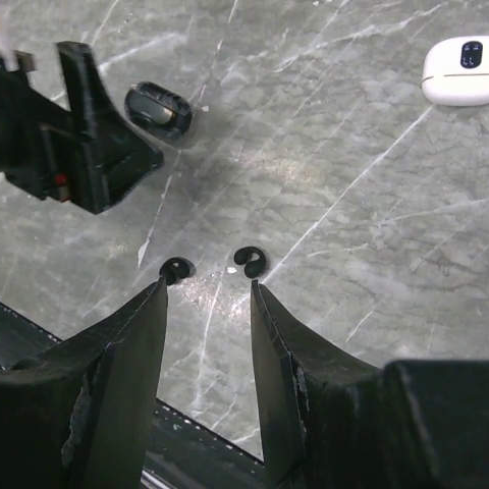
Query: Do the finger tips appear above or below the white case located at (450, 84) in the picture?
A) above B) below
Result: B
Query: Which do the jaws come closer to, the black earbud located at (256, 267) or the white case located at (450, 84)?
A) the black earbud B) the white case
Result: A
